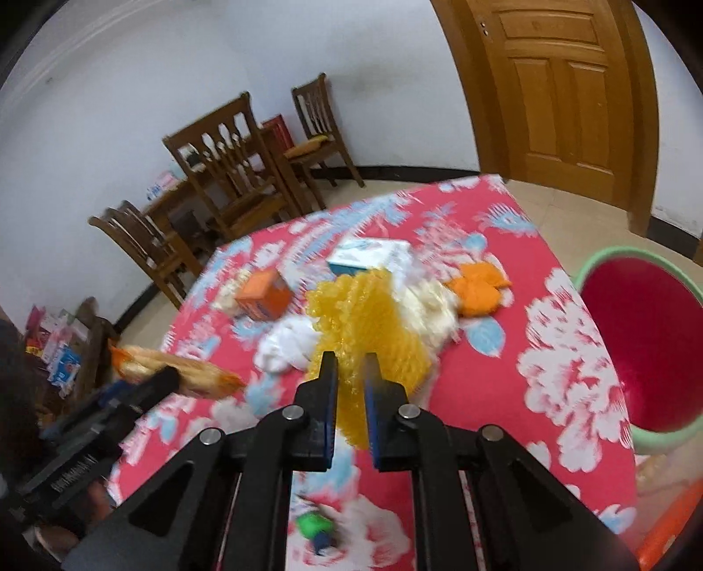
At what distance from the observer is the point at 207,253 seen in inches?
55.82

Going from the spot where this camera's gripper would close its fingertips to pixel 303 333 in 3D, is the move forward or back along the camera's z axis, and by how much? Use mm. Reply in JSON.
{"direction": "forward", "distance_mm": 95}

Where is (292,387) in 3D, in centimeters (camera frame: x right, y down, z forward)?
(-5.2, 8.9, 23.4)

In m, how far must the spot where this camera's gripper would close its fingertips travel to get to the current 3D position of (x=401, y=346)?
0.03

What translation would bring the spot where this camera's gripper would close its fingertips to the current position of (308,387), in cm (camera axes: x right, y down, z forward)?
(-1.6, -0.2, -3.8)

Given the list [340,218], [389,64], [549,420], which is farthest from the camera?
[389,64]

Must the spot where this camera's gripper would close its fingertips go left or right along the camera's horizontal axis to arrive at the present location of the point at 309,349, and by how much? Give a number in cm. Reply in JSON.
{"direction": "left", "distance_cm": 3.4}

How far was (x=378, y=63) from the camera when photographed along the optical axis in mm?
1127

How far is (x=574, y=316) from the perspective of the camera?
0.17 m

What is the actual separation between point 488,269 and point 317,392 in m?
0.21

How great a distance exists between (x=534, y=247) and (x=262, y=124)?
2631mm

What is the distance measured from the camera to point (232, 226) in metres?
1.14

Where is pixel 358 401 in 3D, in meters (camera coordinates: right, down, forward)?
(0.004, 0.050, 0.115)

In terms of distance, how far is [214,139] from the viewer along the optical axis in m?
0.88

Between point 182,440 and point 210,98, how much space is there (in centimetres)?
278.0

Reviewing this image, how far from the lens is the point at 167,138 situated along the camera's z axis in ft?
2.40

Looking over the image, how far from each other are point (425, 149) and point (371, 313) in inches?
63.70

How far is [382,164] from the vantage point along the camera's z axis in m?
1.76

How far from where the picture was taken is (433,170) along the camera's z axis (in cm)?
150.1

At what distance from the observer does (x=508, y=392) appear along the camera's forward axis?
16.0 cm

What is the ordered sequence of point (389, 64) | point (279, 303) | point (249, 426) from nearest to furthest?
point (249, 426) < point (279, 303) < point (389, 64)

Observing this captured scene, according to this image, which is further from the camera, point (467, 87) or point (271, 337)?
point (467, 87)

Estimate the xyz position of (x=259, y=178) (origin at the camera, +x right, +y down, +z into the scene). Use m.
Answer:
(-0.436, -0.546, 1.176)

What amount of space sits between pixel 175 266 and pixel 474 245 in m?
1.51

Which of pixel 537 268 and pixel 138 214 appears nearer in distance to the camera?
pixel 537 268

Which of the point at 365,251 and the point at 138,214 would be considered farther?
the point at 138,214

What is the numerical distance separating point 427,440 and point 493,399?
135mm
